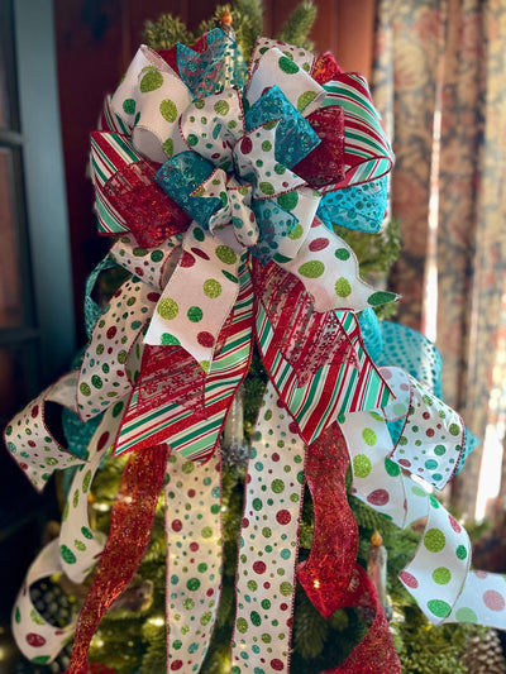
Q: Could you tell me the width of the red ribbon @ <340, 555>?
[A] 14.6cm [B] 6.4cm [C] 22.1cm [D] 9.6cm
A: [B] 6.4cm
